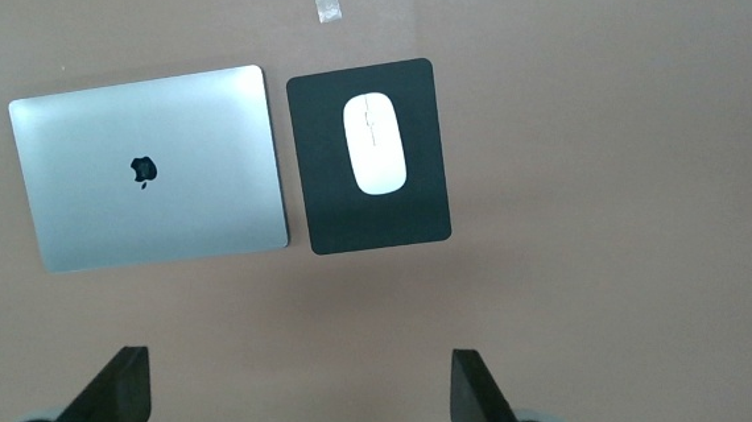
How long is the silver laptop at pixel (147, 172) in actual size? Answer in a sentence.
At its longest, the silver laptop at pixel (147, 172) measures roughly 12.1 inches.

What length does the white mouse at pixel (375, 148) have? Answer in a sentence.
The real-world length of the white mouse at pixel (375, 148) comes to approximately 4.5 inches.

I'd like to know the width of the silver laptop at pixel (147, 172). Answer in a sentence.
From the image, the width of the silver laptop at pixel (147, 172) is estimated at 8.2 inches.

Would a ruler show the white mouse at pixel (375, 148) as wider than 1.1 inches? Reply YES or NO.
YES

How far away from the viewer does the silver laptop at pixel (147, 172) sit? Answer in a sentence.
The silver laptop at pixel (147, 172) has a depth from the camera of 23.4 inches.

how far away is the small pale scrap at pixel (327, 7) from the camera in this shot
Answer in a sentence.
The z-distance from the camera to the small pale scrap at pixel (327, 7) is 22.1 inches.

